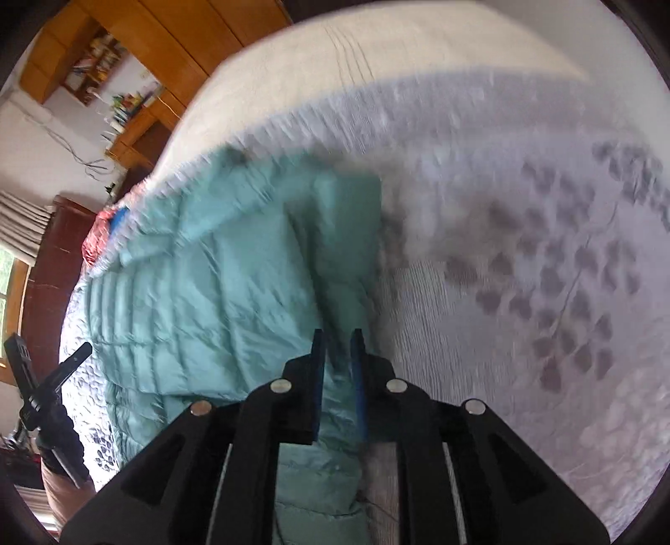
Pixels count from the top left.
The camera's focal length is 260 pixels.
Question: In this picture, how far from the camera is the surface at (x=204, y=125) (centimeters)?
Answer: 43.8

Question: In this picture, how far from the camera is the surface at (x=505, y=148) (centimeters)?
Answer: 19.0

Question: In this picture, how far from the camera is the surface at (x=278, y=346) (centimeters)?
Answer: 17.7

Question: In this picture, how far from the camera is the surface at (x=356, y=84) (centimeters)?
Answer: 29.9

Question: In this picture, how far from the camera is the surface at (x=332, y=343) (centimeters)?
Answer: 16.1

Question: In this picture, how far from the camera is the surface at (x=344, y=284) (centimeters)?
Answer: 17.4

